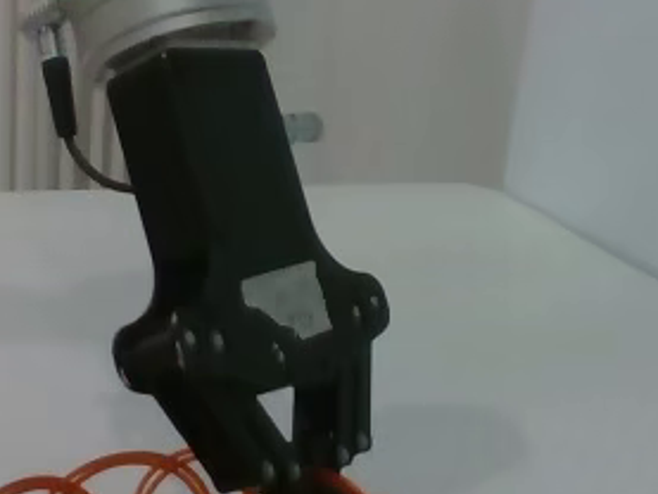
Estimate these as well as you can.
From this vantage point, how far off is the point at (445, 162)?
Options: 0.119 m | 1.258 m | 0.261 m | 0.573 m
1.258 m
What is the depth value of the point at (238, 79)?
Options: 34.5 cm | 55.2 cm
34.5 cm
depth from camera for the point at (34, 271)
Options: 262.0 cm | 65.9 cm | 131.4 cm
65.9 cm
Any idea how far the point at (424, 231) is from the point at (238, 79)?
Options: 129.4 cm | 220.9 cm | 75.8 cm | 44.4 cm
44.4 cm
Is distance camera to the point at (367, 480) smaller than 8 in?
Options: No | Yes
No
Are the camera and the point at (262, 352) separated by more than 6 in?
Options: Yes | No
Yes
